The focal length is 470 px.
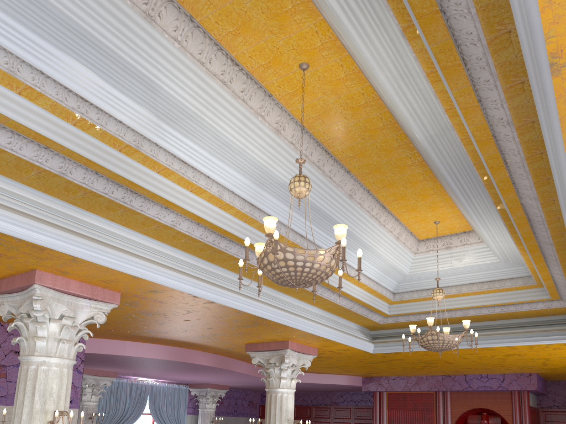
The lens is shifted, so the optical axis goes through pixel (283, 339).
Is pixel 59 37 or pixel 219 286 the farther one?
pixel 219 286

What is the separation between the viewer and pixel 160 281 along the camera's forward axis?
17.5 feet

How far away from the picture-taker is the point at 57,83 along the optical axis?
3.64 meters

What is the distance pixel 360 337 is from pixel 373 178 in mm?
4044

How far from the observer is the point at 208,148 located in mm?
4748

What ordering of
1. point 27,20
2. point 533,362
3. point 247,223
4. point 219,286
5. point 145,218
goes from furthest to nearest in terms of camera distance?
point 533,362 → point 219,286 → point 247,223 → point 145,218 → point 27,20

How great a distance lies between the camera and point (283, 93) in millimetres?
4659

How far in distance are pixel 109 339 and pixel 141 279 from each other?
470cm

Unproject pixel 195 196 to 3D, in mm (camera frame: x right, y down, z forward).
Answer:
(-929, -1516, 5018)

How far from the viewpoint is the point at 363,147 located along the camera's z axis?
18.1ft

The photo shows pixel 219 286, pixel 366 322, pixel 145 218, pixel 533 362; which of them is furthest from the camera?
pixel 533 362

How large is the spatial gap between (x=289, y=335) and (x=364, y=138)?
3.81 meters

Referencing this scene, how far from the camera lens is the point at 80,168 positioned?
13.6 ft

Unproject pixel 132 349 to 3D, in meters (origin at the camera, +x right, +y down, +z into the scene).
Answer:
(-3.04, 0.22, 9.60)

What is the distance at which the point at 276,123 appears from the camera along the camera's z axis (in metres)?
4.90

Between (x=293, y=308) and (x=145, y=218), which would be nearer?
(x=145, y=218)

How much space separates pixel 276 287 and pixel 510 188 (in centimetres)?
381

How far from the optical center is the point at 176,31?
3.78m

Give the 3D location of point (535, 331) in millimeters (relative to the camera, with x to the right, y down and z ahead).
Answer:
(4446, -134, 8341)

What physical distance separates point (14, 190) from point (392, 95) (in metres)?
3.42

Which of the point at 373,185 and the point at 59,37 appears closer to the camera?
the point at 59,37

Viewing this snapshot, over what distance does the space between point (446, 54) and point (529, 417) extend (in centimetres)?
1200

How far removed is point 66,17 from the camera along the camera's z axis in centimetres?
326
